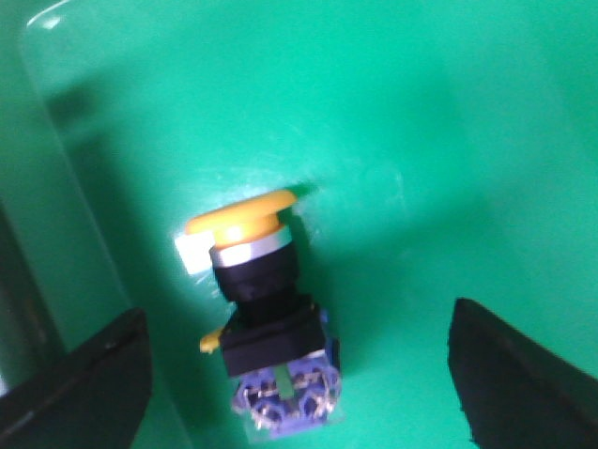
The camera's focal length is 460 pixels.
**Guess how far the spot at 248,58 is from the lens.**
Approximately 7.0 inches

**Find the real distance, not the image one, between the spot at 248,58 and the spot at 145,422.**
Approximately 5.5 inches

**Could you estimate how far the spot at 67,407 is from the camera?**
Approximately 3.0 inches

